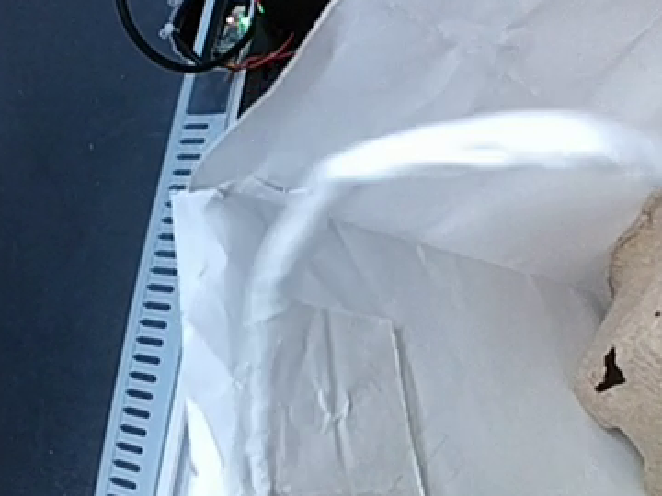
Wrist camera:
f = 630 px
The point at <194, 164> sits 39.4 cm from the camera.
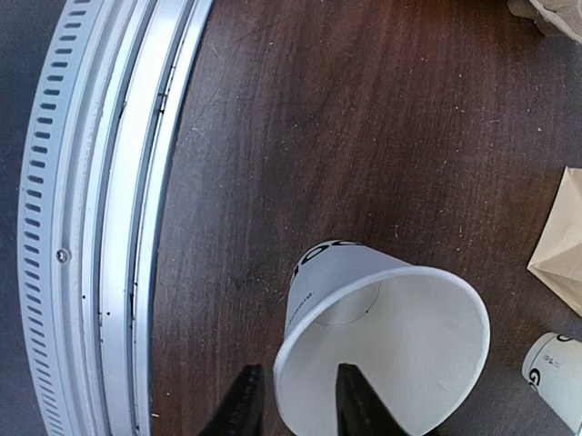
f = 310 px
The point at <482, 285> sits 22.3 cm from the camera.
